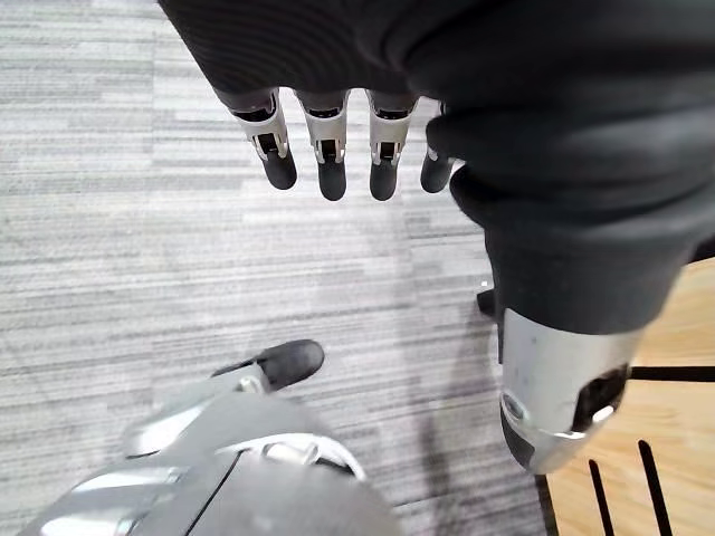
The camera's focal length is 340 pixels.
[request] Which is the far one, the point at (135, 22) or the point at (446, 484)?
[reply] the point at (135, 22)
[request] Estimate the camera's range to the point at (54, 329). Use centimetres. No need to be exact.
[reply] 56 cm
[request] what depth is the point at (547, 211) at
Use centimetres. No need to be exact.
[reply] 7 cm
